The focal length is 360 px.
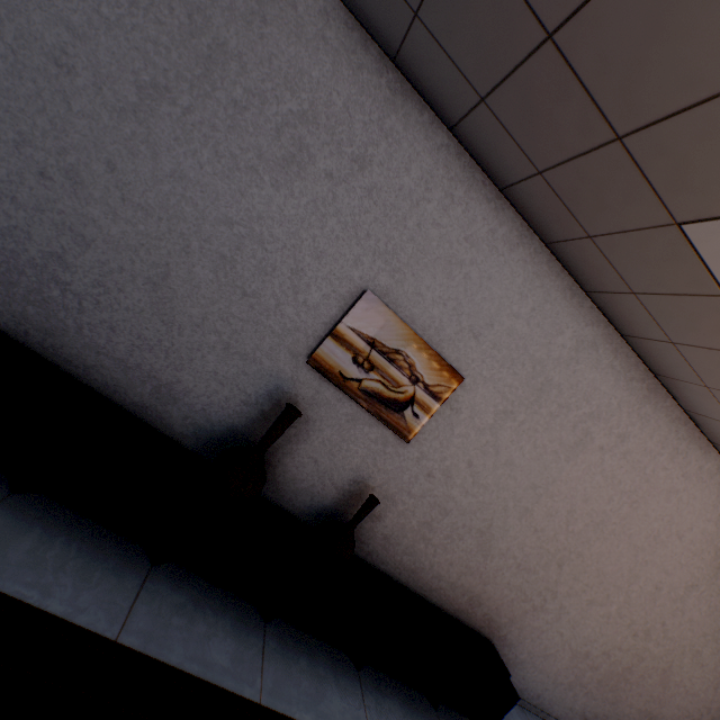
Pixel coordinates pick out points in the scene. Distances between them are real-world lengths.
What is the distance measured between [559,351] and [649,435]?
125 cm

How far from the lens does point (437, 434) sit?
2688mm

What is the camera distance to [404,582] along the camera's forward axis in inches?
114

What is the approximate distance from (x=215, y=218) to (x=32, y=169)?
92 centimetres

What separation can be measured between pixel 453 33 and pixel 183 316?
2.03 metres

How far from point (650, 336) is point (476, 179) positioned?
166 centimetres

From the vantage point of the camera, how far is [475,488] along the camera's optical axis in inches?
112

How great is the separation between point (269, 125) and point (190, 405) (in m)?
1.75

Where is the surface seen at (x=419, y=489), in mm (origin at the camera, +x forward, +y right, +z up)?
(2756, 452, -995)

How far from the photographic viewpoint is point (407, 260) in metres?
2.38

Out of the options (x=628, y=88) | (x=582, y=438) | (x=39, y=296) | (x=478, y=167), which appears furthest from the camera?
(x=582, y=438)

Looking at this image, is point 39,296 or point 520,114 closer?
point 520,114

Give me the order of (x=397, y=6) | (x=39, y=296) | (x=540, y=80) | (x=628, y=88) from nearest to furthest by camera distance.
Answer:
(x=628, y=88), (x=540, y=80), (x=397, y=6), (x=39, y=296)

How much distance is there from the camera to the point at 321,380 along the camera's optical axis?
95.7 inches

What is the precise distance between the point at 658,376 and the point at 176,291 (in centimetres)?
364

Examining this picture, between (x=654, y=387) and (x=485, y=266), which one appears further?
(x=654, y=387)

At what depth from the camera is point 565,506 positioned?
121 inches

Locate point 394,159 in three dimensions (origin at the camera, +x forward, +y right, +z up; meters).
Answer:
(2.23, 0.21, 1.25)

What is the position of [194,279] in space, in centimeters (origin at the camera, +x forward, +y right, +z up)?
(215, -99, 48)

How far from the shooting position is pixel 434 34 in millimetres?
1751

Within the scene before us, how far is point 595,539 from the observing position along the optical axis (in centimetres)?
322

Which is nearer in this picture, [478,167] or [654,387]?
[478,167]

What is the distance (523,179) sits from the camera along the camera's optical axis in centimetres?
214
